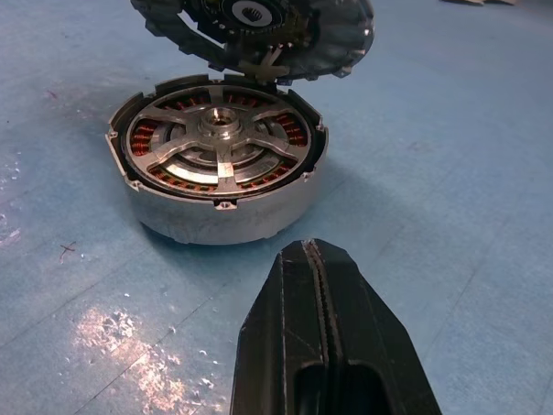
From where this photo was taken, how far away is the spoked rotor at (222, 139)? Answer in a sentence. The camera sees the spoked rotor at (222, 139) at a depth of 15.5 cm.
What's the length of the vector from the motor housing at (216, 214) to the spot at pixel (491, 262)? Answer in a sentence. As the crow flies, the motor housing at (216, 214) to the spot at pixel (491, 262) is 12.8 cm.
Roughly how far is the lid at (293, 34) from the spoked rotor at (222, 139) in the actual scene? Answer in a sentence. Measured point to point, the lid at (293, 34) and the spoked rotor at (222, 139) are 5.7 cm apart.
In this picture, how far from the camera is the lid at (293, 34)? Answer in a sentence. Along the camera's viewing axis, the lid at (293, 34) is 16.1 cm out.
The motor housing at (216, 214) — depth? Answer in a sentence. The distance between the lens and the motor housing at (216, 214) is 13.3 cm.
In terms of depth, which comes first from the camera: the spot at pixel (86, 66) or the spot at pixel (491, 262)? Answer in a sentence. Of the spot at pixel (86, 66) and the spot at pixel (491, 262), nearest the camera position is the spot at pixel (491, 262).
In this picture, how far from the camera is the spot at pixel (39, 200)? Answer in a sentence. Seen from the camera, the spot at pixel (39, 200) lies at a depth of 16.9 cm.
